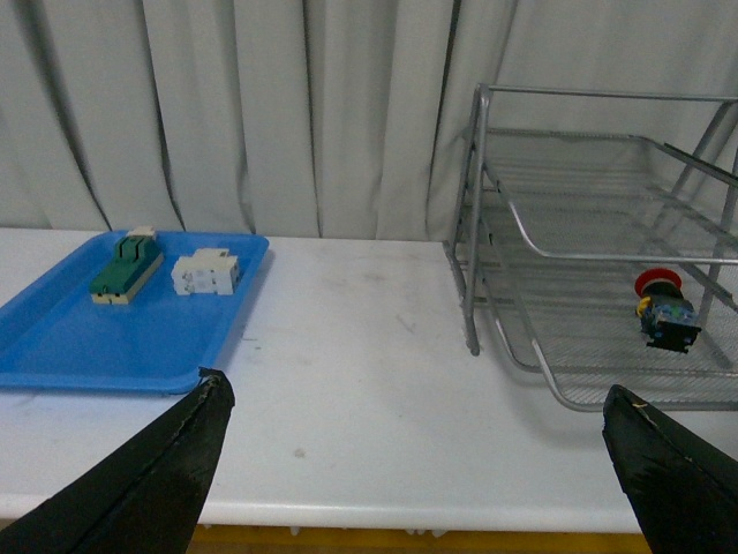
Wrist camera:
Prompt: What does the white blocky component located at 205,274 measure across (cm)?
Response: 8.3 cm

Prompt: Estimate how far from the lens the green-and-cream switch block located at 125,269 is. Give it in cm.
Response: 59.8 cm

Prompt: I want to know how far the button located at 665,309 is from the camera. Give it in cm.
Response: 45.6 cm

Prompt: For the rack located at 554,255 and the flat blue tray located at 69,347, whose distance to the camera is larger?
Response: the flat blue tray

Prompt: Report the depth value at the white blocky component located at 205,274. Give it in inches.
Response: 23.3 in

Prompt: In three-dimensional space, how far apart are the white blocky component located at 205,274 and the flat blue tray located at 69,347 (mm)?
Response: 171 mm

